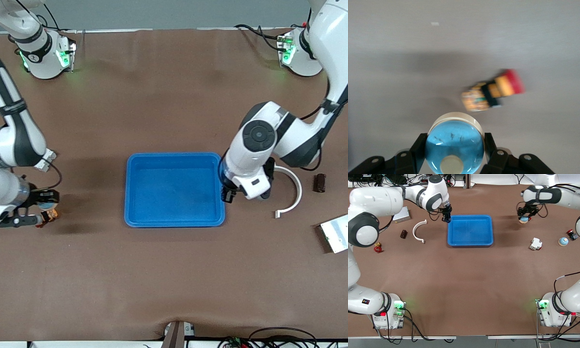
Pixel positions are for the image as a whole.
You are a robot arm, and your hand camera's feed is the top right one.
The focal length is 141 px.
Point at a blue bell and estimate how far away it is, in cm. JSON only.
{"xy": [454, 143], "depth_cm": 12.4}
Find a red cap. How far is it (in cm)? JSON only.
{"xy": [515, 81], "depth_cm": 18.4}
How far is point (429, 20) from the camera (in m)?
0.202
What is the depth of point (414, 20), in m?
0.204
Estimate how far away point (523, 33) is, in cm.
19.7
